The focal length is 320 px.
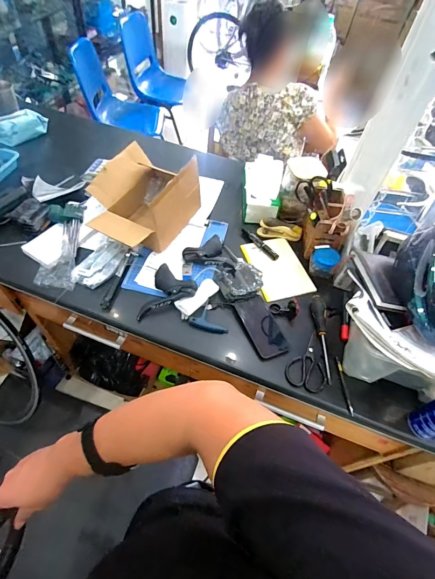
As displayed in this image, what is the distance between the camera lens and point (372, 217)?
3.050 ft

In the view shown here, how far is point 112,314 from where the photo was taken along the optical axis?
0.773m

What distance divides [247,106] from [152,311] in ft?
3.587

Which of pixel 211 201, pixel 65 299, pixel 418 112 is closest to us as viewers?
pixel 418 112

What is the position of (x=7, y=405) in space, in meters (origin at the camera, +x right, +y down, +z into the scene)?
(-1.069, 0.592, 1.525)

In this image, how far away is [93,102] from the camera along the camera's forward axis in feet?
7.611

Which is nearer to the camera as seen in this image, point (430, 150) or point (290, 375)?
point (290, 375)

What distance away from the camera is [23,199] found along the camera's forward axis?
94.1 centimetres

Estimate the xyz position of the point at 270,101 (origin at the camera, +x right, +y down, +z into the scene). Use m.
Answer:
(0.215, -0.765, 1.379)

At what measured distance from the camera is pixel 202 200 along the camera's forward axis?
103.7 centimetres

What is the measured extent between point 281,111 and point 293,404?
1170mm

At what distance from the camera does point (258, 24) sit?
1.336m

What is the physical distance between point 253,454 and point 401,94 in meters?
0.835

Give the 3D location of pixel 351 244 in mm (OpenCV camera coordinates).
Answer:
(334, -110, 820)

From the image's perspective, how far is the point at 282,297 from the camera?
83.7 centimetres

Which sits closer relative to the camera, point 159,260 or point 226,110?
point 159,260

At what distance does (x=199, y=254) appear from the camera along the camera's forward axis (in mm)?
871

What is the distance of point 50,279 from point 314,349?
677 millimetres

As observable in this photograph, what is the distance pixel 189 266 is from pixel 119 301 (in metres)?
0.208

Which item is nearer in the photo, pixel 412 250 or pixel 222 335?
pixel 412 250

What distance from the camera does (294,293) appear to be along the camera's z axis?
0.843m

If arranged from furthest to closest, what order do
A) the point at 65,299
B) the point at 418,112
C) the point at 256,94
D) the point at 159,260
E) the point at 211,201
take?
the point at 256,94 → the point at 211,201 → the point at 159,260 → the point at 65,299 → the point at 418,112

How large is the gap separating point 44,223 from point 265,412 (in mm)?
883
